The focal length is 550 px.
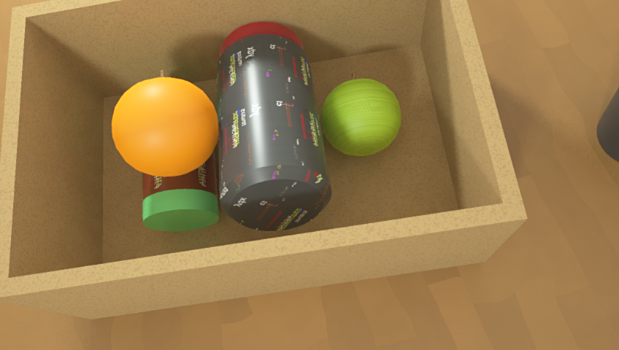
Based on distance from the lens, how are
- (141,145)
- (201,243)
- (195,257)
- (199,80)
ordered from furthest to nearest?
(199,80) > (201,243) > (141,145) > (195,257)

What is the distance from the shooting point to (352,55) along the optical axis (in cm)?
47.4

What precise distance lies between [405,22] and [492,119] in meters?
0.155

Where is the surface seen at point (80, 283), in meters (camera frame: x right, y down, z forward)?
(-0.128, 0.060, 0.308)

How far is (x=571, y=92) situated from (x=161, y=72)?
1.045 ft

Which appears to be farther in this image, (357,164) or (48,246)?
(357,164)

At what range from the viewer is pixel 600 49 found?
0.455 meters

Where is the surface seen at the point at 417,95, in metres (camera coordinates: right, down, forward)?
(0.089, -0.065, 0.454)

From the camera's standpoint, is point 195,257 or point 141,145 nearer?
point 195,257

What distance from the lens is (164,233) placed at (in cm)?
43.7

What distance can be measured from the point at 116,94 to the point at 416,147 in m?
0.262

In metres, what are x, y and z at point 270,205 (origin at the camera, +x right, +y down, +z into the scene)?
(-0.025, 0.019, 0.350)

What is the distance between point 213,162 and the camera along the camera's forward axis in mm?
422

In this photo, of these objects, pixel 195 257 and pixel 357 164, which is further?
pixel 357 164

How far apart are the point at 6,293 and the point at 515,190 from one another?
0.947ft

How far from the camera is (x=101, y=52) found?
0.425 m

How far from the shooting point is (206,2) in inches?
15.20

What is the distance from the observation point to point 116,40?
16.26 inches

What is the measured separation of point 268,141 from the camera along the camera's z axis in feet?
1.109

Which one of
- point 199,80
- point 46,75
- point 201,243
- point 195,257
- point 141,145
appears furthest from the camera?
point 199,80

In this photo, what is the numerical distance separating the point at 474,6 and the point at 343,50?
0.124 m

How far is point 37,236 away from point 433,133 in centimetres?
29.5

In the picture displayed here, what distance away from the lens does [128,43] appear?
418 millimetres
